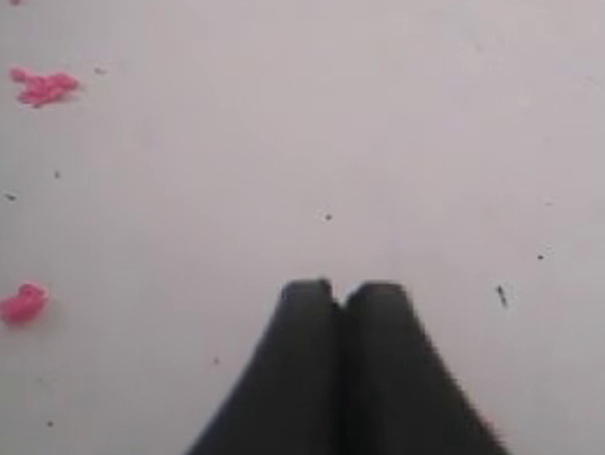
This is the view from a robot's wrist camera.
the surface at <100, 109> vs the surface at <458, 419> closest: The surface at <458, 419>.
the surface at <585, 142> vs the surface at <183, 373> closest: The surface at <183, 373>.
the surface at <255, 17> vs the surface at <366, 273> closest: The surface at <366, 273>.
range to the surface at <174, 386>: 29.7 centimetres.
estimated 3D distance, the surface at <100, 109> to the surface at <366, 273>: 10.0 centimetres.
